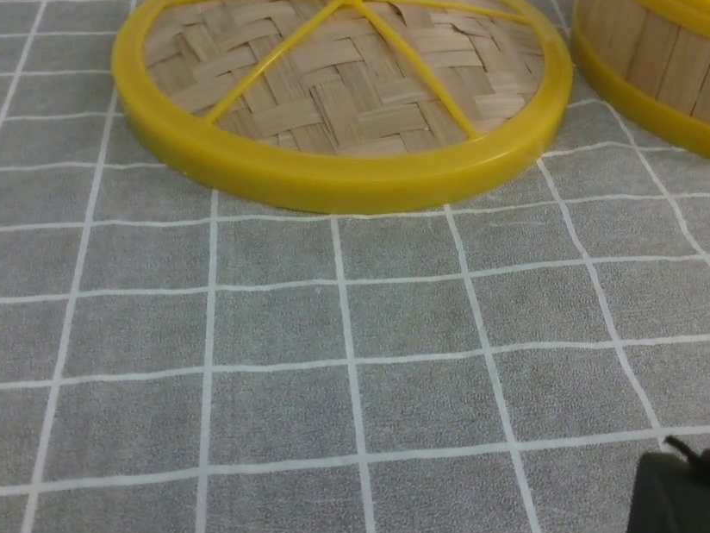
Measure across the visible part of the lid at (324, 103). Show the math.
Actual size ≈ 18.6 cm
Edge pixels: (122, 103), (566, 103)
Apparent size = 566 - 122 = 444 px
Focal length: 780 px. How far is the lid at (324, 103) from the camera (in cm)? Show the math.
Depth = focal length * actual size / apparent size = 780 * 18.6 / 444 = 32.7 cm
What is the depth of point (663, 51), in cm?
33.8
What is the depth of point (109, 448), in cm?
22.0
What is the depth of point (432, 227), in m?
0.297
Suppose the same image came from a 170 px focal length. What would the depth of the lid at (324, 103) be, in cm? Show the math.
Depth = focal length * actual size / apparent size = 170 * 18.6 / 444 = 7.1 cm
